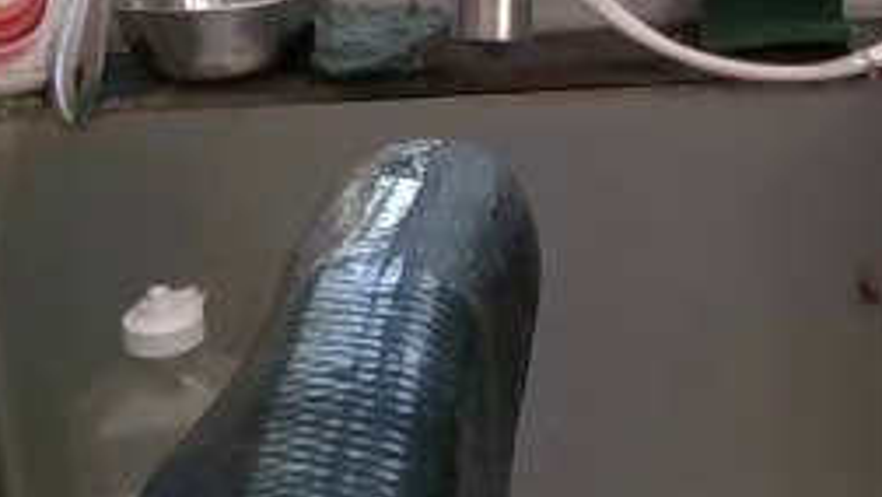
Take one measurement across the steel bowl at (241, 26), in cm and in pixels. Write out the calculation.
Actual size ≈ 7.3 cm
Edges: (120, 26), (309, 26)
Size in the image = 309 - 120 = 189 px
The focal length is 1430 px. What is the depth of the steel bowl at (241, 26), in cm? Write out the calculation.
Depth = focal length · actual size / size in the image = 1430 · 7.3 / 189 = 55.2 cm
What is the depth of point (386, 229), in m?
0.08
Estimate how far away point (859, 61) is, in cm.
57.6
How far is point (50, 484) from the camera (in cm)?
58.7
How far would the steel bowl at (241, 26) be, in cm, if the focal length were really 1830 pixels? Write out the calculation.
Depth = focal length · actual size / size in the image = 1830 · 7.3 / 189 = 70.7 cm
